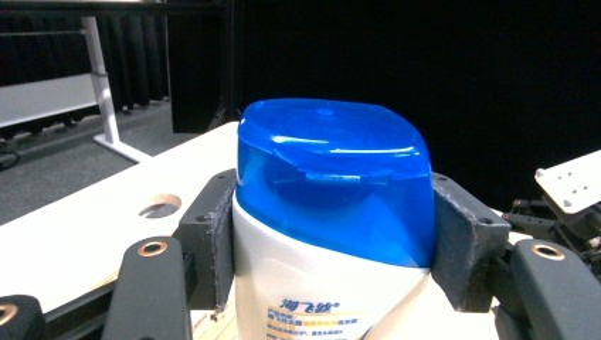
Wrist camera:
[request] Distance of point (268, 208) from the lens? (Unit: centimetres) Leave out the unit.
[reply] 7.2
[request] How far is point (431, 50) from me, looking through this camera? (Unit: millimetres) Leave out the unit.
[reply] 934
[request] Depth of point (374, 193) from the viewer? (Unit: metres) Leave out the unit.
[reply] 0.069
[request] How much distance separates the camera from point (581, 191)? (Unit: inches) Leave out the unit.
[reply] 9.1
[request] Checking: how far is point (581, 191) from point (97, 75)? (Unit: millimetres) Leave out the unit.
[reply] 1702
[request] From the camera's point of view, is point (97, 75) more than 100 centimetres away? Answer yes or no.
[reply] yes
